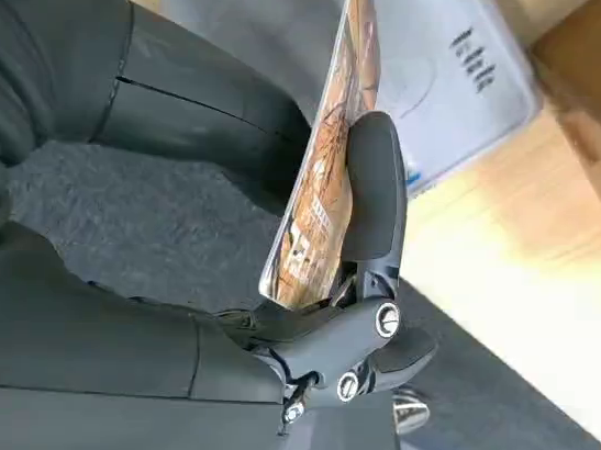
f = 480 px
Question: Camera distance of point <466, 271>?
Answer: The camera is 27.1cm from point <466, 271>.

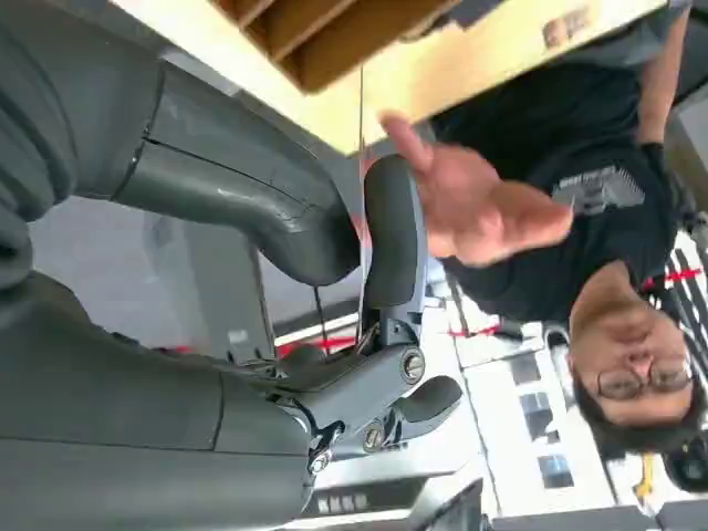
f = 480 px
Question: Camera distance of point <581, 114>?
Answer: The camera is 78.5cm from point <581, 114>.

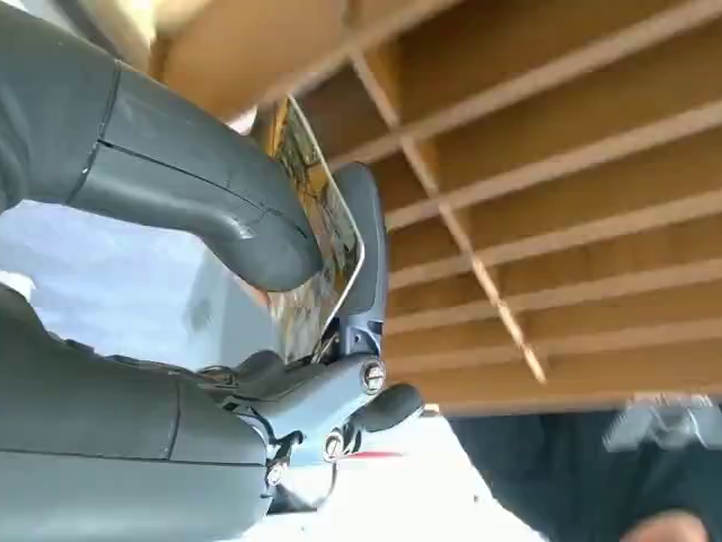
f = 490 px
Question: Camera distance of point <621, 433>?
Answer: The camera is 72.8cm from point <621, 433>.

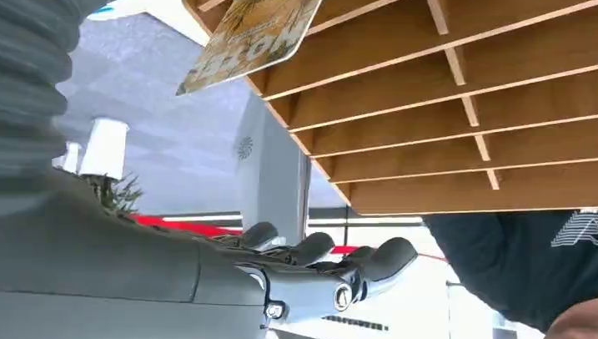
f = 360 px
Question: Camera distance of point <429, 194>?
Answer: The camera is 22.5cm from point <429, 194>.

